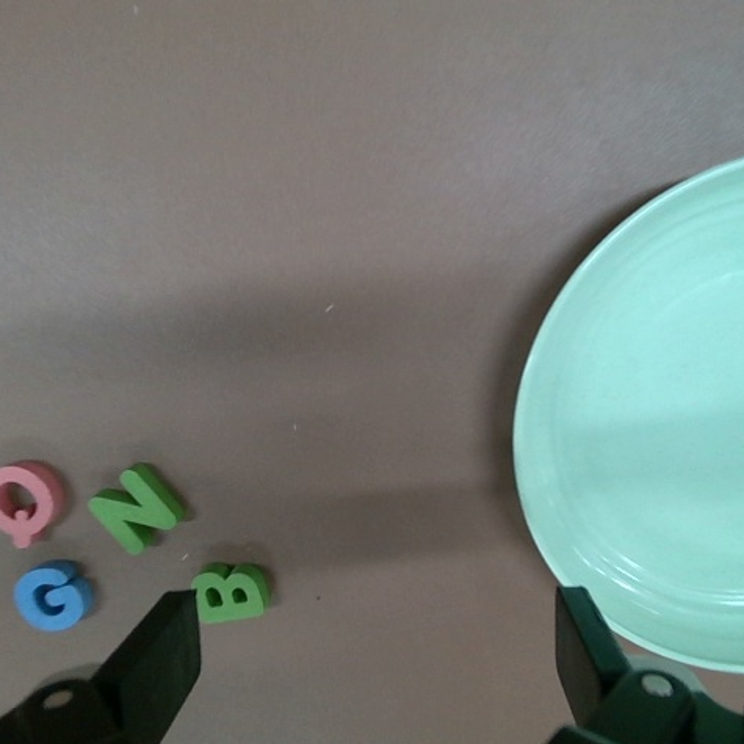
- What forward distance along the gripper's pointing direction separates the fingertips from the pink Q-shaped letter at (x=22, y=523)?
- approx. 0.101 m
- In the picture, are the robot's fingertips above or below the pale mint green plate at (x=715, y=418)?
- below
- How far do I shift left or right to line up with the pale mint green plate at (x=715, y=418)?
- right 0.130 m
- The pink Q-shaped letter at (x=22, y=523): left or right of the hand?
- left
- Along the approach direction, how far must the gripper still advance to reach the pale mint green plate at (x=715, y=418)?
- approx. 0.080 m
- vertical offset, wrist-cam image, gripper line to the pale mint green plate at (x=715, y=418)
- up 0.034 m
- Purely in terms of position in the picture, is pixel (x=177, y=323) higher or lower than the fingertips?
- higher
